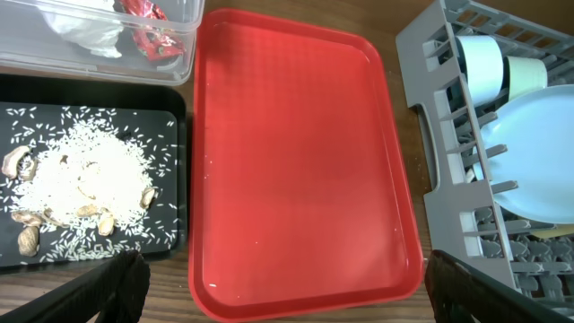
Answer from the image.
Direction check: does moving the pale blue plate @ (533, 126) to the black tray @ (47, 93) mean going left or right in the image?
left
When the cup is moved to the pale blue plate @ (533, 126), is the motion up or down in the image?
down
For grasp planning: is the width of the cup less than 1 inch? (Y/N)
N
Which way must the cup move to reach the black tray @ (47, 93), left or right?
left
